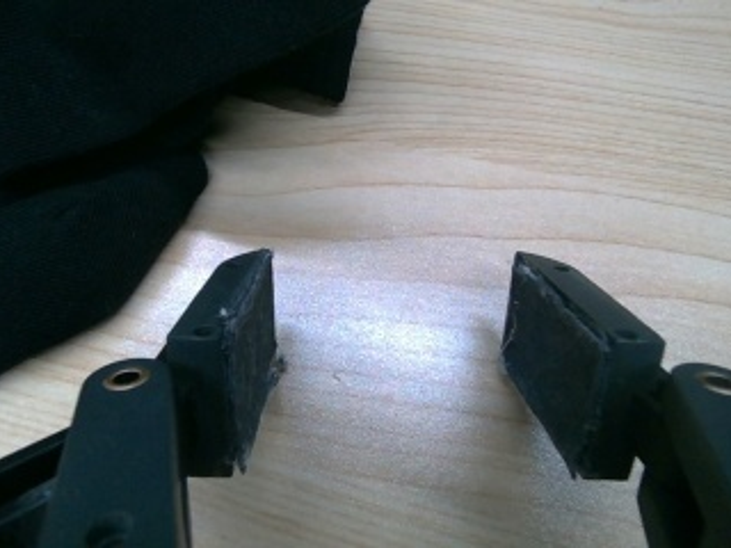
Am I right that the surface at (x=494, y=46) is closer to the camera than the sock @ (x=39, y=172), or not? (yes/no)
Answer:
no
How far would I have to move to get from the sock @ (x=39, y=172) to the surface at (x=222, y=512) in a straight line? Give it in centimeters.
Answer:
Best guess: 8.5 cm.
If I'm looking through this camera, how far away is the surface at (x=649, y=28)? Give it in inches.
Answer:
The camera is 6.5 in from the surface at (x=649, y=28).
